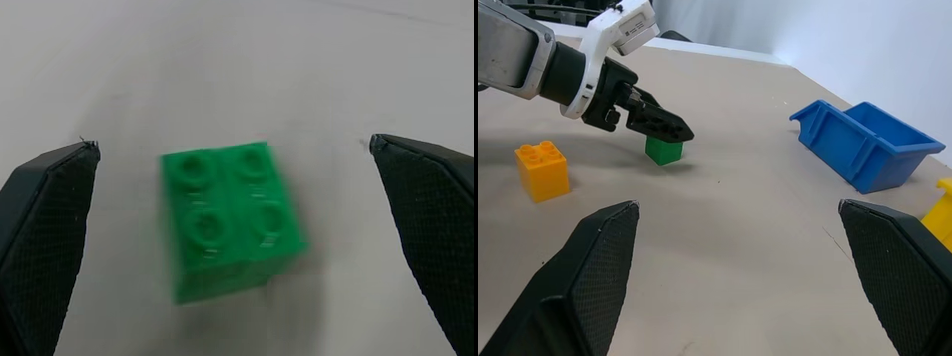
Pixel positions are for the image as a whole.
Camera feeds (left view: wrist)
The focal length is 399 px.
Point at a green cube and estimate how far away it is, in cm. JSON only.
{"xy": [227, 217], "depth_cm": 10.2}
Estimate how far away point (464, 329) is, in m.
0.07
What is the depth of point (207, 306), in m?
0.11
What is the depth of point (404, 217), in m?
0.09
